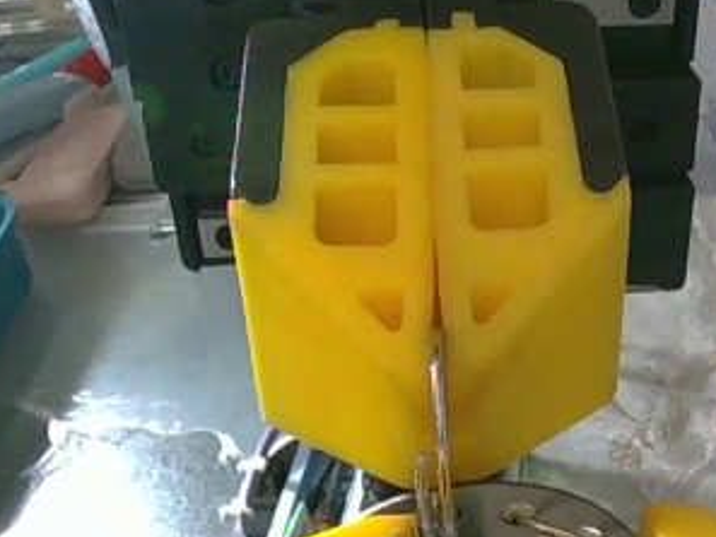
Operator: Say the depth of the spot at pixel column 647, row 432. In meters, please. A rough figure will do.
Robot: 0.50 meters
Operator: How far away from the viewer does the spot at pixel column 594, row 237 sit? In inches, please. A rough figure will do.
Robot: 4 inches
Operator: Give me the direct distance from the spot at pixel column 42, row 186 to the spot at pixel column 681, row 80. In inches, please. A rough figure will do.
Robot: 29 inches
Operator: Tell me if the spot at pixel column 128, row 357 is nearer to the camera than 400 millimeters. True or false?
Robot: false
